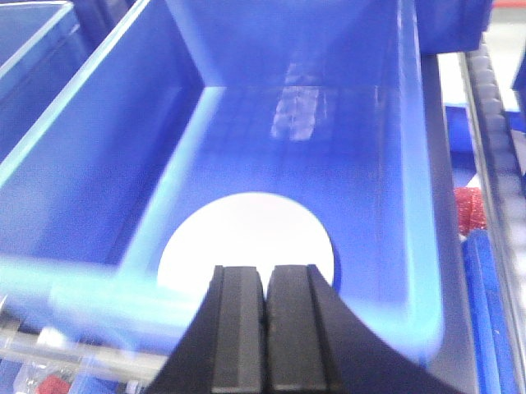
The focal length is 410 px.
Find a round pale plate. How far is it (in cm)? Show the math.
Pixel: (246, 238)
Edge pixels: (162, 255), (327, 232)
Apparent span = sqrt((327 - 162)^2 + (255 - 232)^2) = 167 px
True span ≈ 18.0 cm
Distance = focal length * true span / apparent span = 410 * 18.0 / 167 = 44.2 cm
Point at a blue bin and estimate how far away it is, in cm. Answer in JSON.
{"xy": [411, 164], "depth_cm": 29.9}
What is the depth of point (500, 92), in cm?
60.5
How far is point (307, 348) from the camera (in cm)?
8.4
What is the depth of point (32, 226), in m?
0.371
